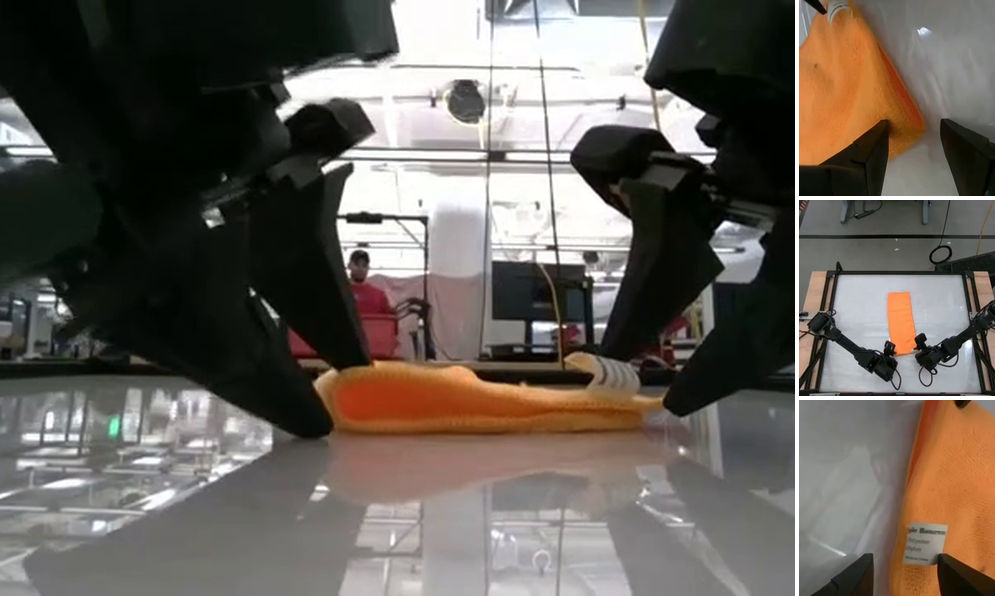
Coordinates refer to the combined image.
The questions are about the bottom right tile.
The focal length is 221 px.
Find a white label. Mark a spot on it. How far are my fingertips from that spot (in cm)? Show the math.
Where the fingertips would meet: pixel (906, 561), depth ≈ 10.9 cm
White label: pixel (926, 544), depth ≈ 11.4 cm
Forward = object depth - fingertip depth = 11.4 - 10.9 = 0.5 cm
Right of the fingertips ≈ 1.1 cm
Down from the fingertips ≈ -0.8 cm
Total distance = √(forward² + right² + down²) = √(0.5² + 1.1² + (-0.8)²) = 1.4 cm
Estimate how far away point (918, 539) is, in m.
0.115
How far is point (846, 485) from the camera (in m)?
0.127
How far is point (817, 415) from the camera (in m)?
0.126
